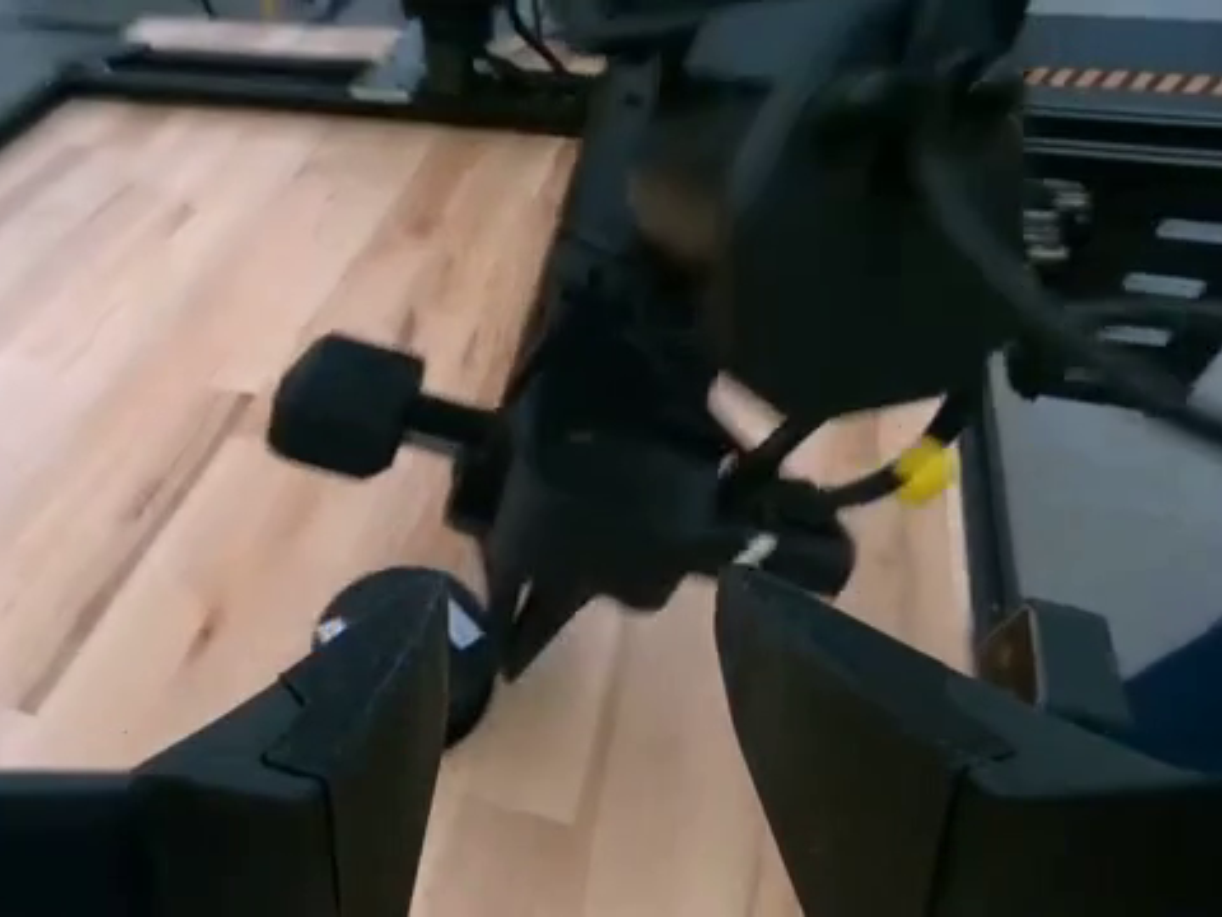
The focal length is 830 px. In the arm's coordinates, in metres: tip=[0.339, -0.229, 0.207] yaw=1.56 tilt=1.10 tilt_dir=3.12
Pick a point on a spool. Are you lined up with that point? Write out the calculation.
Spool: at (469, 668)
Spot straight below the gripper: below the image
Gap right in the image ≈ -0.020 m
Gap up in the image ≈ 0.092 m
Image right, in the arm's axes = (cos(yaw), sin(yaw)) = (cos(1.56), sin(1.56)) = (0.011, 1.000)
Image up, in the arm's axes = (-sin(yaw), cos(yaw)) = (-1.000, 0.011)
Move = gap right × image right + gap up × image up = -0.020 × (0.011, 1.000) + 0.092 × (-1.000, 0.011) = (-0.092, -0.019) m
New position = tip + move = (0.339, -0.229) + (-0.092, -0.019) = (0.247, -0.248) m
Distance to move = √((-0.092)² + (-0.019)²) = 0.094 m
Lined up (within 0.02 m)? 0.094 ≥ 0.02, so no
